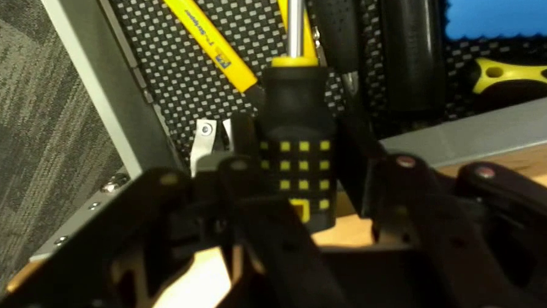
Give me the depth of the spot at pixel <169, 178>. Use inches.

4.9 inches

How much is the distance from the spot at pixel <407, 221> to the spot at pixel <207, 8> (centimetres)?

20.3 centimetres

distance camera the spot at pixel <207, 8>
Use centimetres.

26.5 centimetres

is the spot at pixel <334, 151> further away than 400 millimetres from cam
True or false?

false

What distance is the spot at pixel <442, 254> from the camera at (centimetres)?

9.2 centimetres

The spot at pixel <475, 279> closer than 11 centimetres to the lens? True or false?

true

